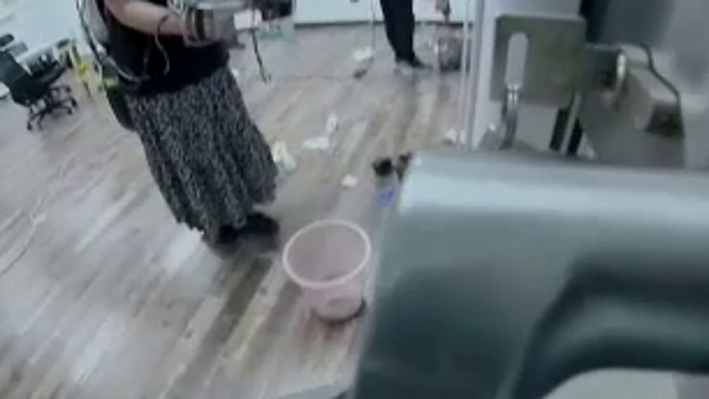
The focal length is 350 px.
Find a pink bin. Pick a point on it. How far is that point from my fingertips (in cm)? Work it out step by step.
Where the fingertips would meet: pixel (357, 372), depth ≈ 10.7 cm
Pink bin: pixel (327, 267), depth ≈ 130.7 cm
Ahead = object depth - fingertip depth = 130.7 - 10.7 = 120.0 cm
Right of the fingertips ≈ -18.7 cm
Down from the fingertips ≈ 17.4 cm
Straight-line distance = sqrt(ahead^2 + right^2 + down^2) = sqrt(120.0^2 + (-18.7)^2 + 17.4^2) = 122.7 cm
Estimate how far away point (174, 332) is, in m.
1.20
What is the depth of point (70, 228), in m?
1.69
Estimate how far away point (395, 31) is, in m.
2.68
